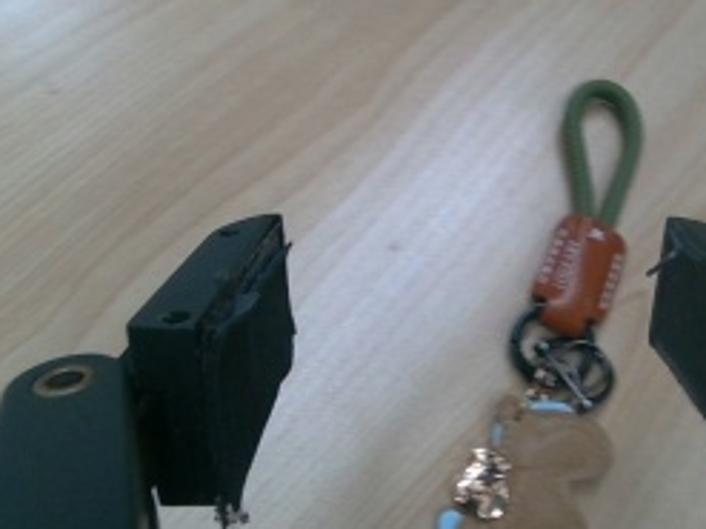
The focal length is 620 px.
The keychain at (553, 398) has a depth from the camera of 0.183 m.
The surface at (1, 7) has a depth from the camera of 0.262 m.
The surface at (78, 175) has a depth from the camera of 0.229 m.
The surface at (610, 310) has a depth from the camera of 0.193 m.
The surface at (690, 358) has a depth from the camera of 0.093 m.
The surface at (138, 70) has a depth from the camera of 0.248 m.
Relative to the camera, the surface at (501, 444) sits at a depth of 0.178 m.
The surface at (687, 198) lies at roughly 0.216 m from the camera.
